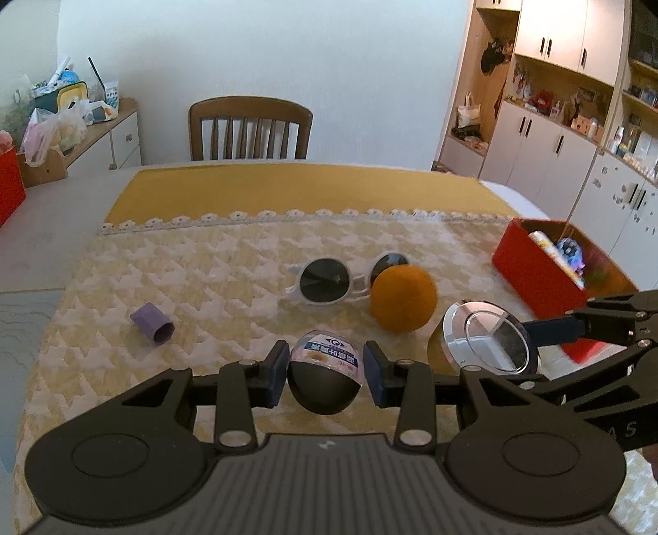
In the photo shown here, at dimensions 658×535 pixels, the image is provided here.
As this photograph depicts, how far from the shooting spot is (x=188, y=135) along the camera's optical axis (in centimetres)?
97.3

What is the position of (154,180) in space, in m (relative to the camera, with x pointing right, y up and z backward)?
(-0.264, 0.145, -0.406)

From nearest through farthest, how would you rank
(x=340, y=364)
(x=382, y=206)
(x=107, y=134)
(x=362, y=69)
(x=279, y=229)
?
(x=340, y=364) < (x=279, y=229) < (x=382, y=206) < (x=107, y=134) < (x=362, y=69)

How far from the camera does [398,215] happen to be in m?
0.40

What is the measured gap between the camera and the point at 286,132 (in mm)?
954

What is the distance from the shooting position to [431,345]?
0.569 feet

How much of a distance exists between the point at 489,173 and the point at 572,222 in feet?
3.06

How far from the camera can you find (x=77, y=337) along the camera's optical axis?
187 mm

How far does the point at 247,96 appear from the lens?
0.91 metres

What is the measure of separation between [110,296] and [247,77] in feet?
3.23

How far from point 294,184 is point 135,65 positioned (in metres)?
0.91

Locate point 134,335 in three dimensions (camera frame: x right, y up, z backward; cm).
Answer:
(-14.9, -4.7, -20.3)

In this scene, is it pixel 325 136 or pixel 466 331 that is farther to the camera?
pixel 325 136

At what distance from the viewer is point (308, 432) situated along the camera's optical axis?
0.17 m

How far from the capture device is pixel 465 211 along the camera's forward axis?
45.3cm

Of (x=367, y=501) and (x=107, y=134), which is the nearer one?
(x=367, y=501)

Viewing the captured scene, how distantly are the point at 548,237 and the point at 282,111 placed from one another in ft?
2.83
